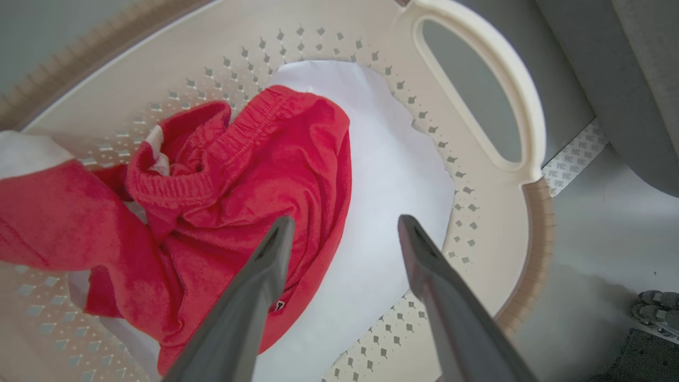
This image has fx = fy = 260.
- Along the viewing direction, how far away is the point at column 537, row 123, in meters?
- 0.124 m
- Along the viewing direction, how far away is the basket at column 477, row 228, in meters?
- 0.179 m
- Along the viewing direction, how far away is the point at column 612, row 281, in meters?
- 0.336 m
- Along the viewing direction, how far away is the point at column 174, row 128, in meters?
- 0.174 m
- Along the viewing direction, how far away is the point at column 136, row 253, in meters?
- 0.151 m
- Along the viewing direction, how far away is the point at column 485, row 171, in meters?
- 0.165 m
